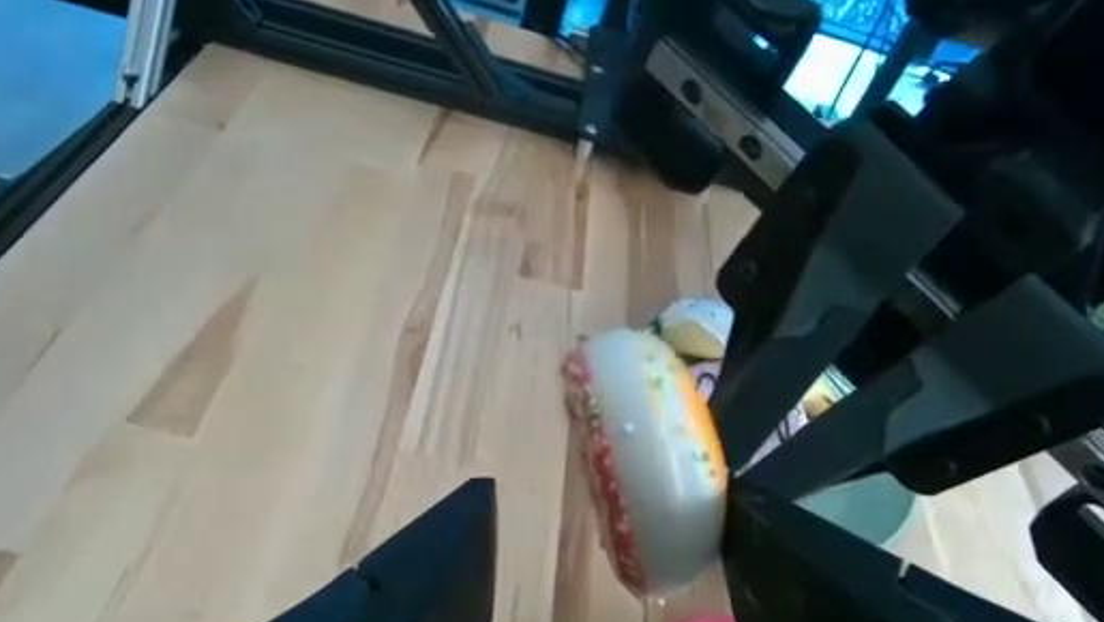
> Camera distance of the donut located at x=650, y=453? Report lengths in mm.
about 102 mm
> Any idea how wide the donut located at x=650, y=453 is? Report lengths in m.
about 0.021 m
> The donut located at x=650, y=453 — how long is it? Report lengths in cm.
about 4.2 cm
